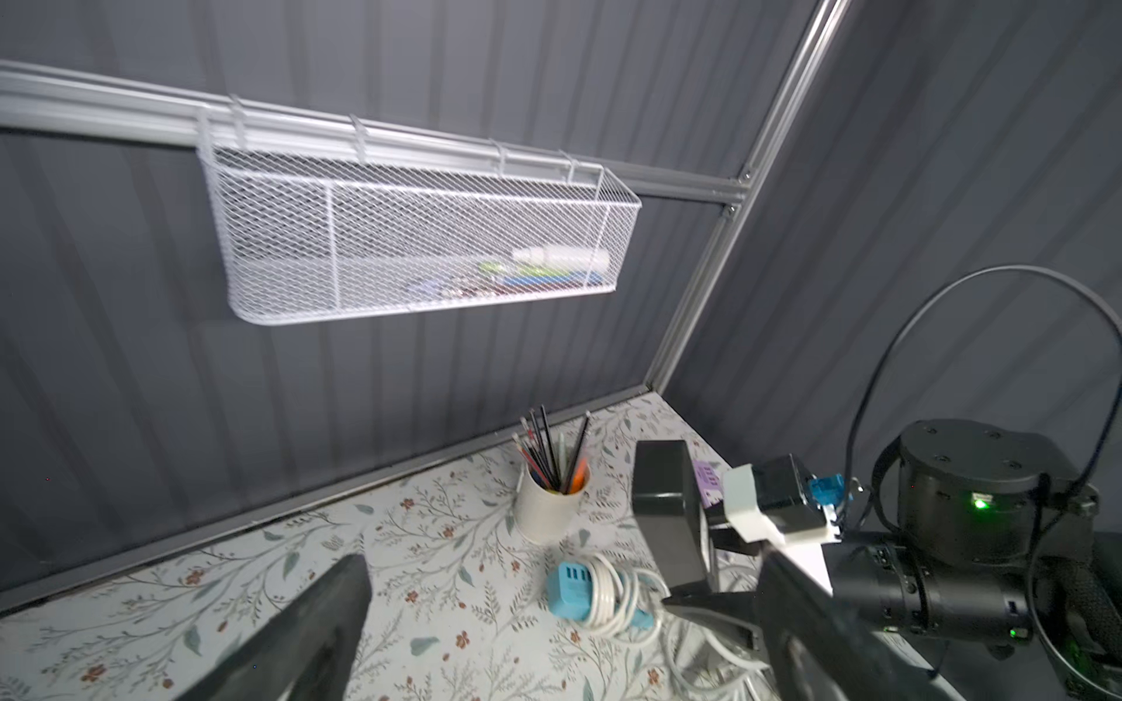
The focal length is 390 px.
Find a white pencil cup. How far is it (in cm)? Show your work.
Position in the image: (543, 509)
Endpoints: (514, 500), (576, 511)
Apparent size = √((576 − 514)² + (511 − 500)²) = 63 px
Actual size ≈ 9.0 cm
Distance = focal length × actual size ÷ apparent size = 390 × 9.0 ÷ 63 = 55.7 cm
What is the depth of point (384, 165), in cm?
37.2
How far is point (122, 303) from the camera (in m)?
0.346
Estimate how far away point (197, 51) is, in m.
0.288
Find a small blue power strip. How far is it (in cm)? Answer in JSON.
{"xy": [570, 580], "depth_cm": 49.6}
